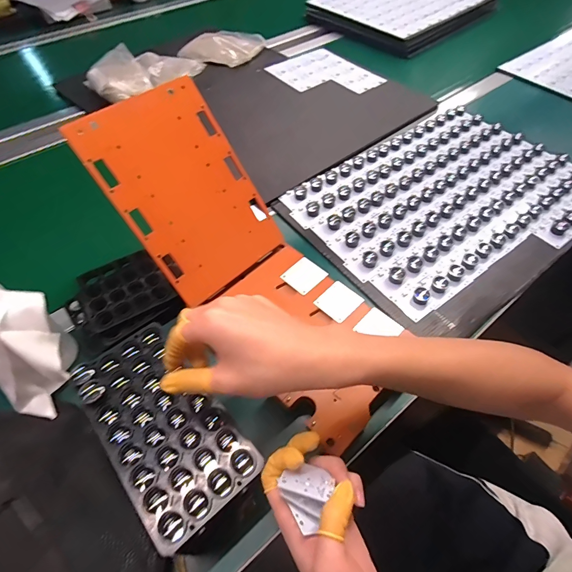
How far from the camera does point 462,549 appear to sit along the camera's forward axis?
404mm

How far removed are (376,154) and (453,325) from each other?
13.98 inches

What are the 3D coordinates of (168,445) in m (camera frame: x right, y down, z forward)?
(-0.105, 0.143, 0.326)

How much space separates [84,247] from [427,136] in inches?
29.68

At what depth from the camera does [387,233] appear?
55.9 centimetres

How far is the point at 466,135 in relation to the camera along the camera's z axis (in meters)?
0.696

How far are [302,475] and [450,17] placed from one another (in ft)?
4.043

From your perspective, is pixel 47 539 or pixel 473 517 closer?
pixel 47 539

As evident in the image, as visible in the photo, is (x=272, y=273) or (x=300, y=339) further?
(x=272, y=273)

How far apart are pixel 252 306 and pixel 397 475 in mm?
319

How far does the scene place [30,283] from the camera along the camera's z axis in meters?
0.780

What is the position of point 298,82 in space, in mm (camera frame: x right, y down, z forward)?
(29, -459, 816)

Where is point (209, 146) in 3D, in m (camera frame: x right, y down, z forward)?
(-0.094, -0.172, 0.448)

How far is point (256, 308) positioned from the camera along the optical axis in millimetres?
297

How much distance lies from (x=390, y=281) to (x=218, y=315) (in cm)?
29.9

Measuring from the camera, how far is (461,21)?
41.06 inches

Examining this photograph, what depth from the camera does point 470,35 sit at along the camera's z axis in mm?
1104

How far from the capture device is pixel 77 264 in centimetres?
80.0

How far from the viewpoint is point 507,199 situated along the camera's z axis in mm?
580

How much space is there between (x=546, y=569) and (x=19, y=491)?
570mm

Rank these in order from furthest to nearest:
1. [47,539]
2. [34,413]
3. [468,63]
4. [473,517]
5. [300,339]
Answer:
[468,63]
[473,517]
[34,413]
[47,539]
[300,339]

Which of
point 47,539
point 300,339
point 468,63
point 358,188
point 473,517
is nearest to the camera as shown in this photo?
point 300,339

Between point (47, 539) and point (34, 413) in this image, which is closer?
point (47, 539)
